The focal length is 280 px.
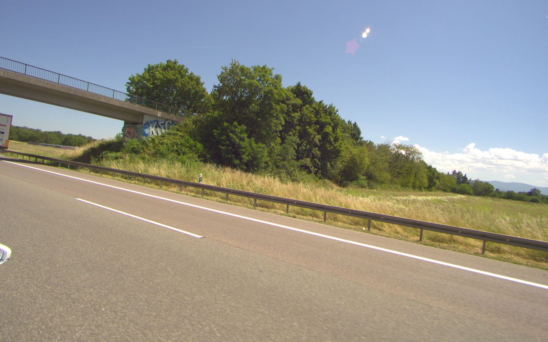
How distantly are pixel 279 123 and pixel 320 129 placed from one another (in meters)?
15.0

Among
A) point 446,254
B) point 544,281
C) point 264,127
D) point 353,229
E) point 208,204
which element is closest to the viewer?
point 544,281

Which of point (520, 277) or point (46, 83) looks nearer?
point (520, 277)

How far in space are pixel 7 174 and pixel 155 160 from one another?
14.0 metres

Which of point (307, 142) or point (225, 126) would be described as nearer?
point (225, 126)

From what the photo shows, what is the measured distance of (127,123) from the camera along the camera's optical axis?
3674cm

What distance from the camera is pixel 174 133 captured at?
33.0 meters

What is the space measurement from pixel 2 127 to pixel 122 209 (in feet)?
80.9

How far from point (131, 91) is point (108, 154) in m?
14.4

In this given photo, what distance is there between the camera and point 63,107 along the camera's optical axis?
29669mm

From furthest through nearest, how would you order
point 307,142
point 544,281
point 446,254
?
point 307,142
point 446,254
point 544,281

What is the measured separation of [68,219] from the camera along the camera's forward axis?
6519mm

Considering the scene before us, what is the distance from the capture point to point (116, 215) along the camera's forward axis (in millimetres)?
7649

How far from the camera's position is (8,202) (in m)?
7.53

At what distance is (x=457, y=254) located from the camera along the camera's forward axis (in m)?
9.06

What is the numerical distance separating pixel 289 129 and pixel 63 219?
36360 millimetres

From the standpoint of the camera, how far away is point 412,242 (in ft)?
33.2

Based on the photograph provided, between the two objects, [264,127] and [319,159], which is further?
[319,159]

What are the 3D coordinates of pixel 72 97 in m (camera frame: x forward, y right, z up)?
(27.48, -19.74, 7.65)

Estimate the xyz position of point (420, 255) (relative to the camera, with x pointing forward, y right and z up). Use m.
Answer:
(8.01, 4.12, -2.10)

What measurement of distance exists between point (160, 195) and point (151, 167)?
36.5 ft

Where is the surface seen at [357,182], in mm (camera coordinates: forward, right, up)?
(51360, 15035, -648)

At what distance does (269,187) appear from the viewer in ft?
60.2
